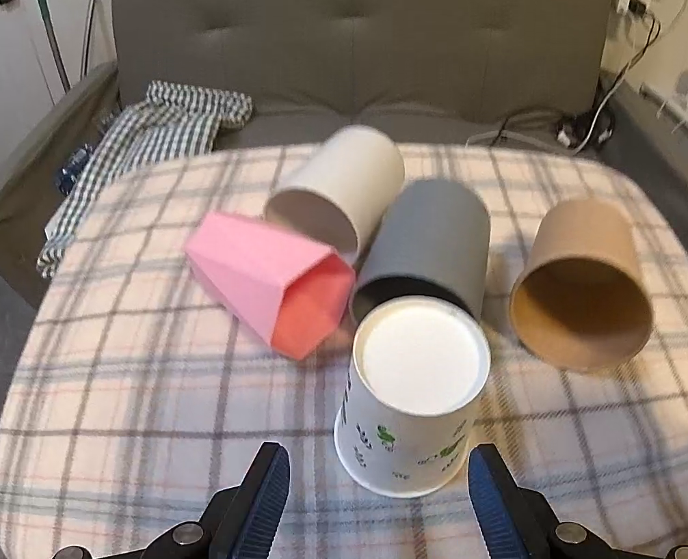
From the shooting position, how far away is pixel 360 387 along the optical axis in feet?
0.492

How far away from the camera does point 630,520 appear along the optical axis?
162 millimetres

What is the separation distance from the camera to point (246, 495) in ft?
0.277

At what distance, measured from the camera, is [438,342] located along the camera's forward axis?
0.515 ft

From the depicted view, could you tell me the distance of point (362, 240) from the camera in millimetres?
258

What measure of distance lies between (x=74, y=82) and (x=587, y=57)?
1.295 metres

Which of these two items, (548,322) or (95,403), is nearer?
(95,403)

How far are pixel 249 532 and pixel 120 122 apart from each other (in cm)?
91.6

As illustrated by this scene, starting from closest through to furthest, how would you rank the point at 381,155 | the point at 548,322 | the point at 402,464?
the point at 402,464, the point at 548,322, the point at 381,155

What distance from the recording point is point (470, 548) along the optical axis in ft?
0.541

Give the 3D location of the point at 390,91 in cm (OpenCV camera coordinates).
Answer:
(9.7, -42.9, 88.2)

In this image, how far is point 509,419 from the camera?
0.214 metres

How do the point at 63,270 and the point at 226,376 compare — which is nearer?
the point at 226,376

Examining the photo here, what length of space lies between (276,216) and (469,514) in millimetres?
211

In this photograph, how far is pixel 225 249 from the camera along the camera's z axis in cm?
23.8

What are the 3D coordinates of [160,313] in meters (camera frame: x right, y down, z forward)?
(-0.128, 0.020, 0.273)

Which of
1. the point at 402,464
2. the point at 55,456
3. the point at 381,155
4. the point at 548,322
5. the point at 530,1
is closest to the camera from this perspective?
the point at 402,464

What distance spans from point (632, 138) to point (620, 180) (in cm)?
46.8

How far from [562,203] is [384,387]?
197 millimetres

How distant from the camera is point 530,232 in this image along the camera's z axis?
0.326 metres

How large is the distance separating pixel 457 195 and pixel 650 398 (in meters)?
0.186

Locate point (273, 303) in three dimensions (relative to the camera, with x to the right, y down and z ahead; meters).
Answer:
(-0.035, 0.012, 0.208)

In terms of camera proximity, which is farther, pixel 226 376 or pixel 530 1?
pixel 530 1
